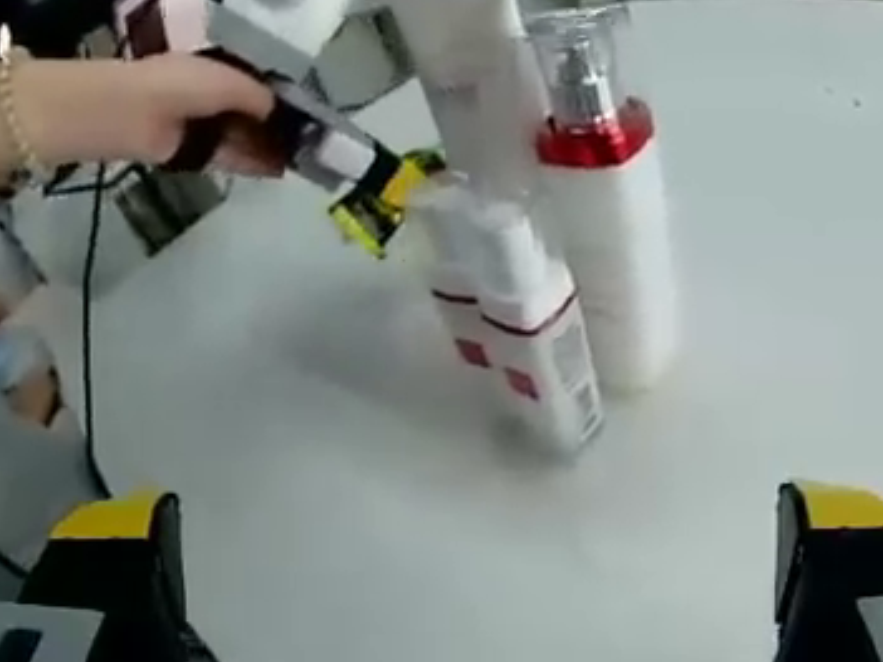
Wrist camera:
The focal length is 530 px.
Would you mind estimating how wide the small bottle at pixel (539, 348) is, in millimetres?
My estimate is 33 mm.

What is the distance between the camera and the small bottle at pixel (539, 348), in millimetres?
Approximately 180 mm.

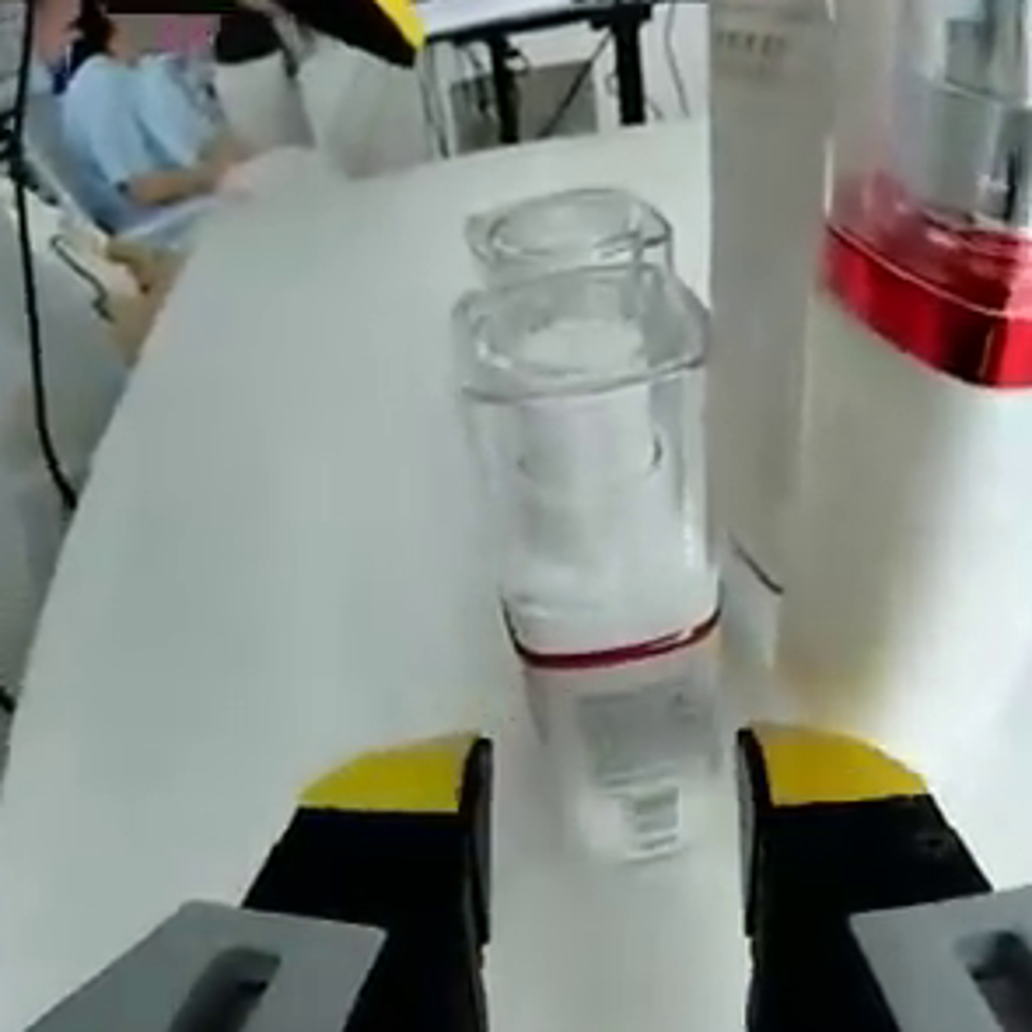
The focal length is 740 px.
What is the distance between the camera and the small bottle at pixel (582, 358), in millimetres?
Approximately 83 mm.

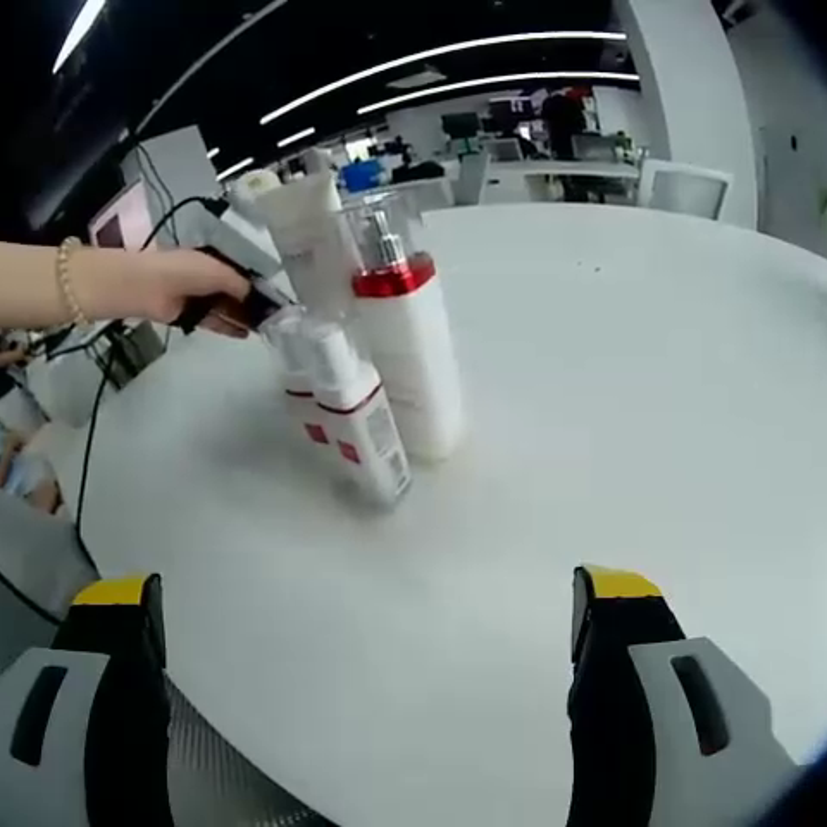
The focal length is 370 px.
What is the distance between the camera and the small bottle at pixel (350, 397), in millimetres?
Approximately 171 mm.

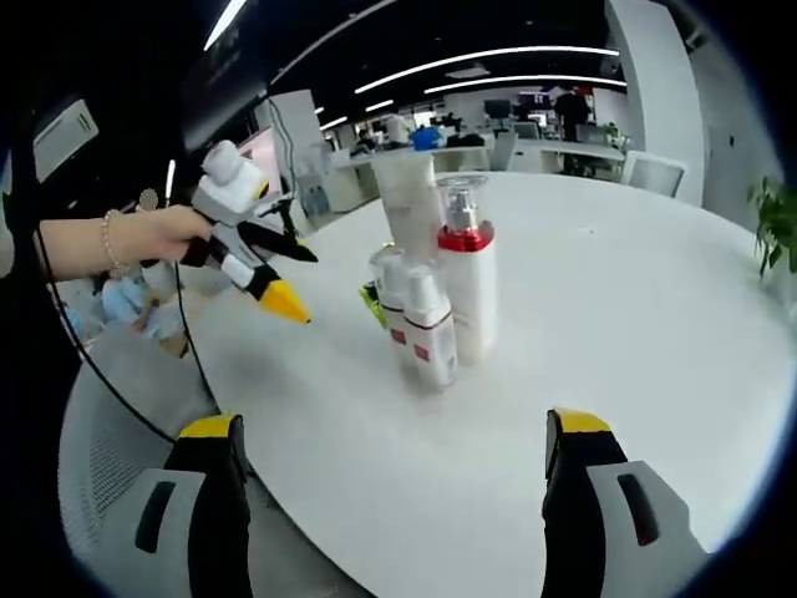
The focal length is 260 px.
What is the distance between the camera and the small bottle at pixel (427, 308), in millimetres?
Approximately 178 mm.

